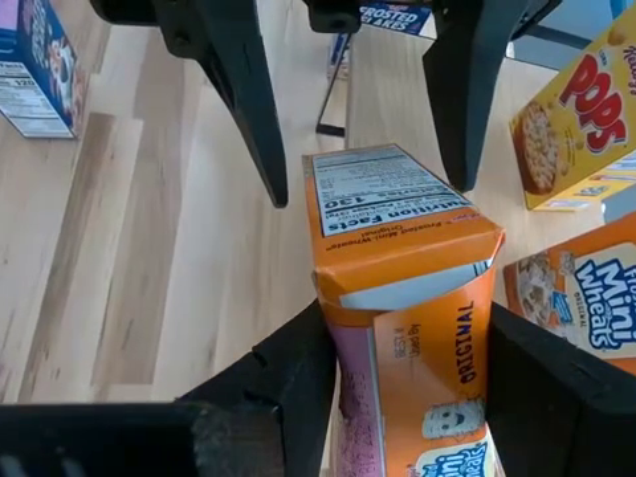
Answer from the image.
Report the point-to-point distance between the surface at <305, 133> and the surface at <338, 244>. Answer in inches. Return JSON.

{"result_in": 14.6}

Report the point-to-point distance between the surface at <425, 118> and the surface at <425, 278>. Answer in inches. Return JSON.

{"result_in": 9.4}

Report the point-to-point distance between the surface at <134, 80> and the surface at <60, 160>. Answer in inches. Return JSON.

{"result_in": 4.0}

